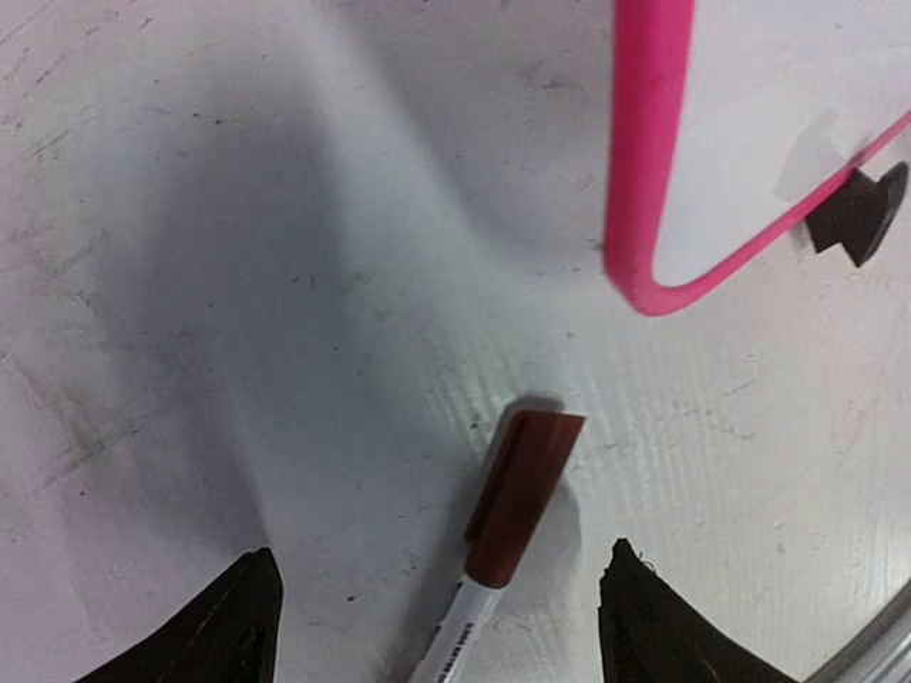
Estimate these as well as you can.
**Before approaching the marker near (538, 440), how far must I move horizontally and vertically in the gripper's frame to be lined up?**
Move 0.020 m right and 0.023 m up.

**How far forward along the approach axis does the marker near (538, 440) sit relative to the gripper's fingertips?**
0.019 m or so.

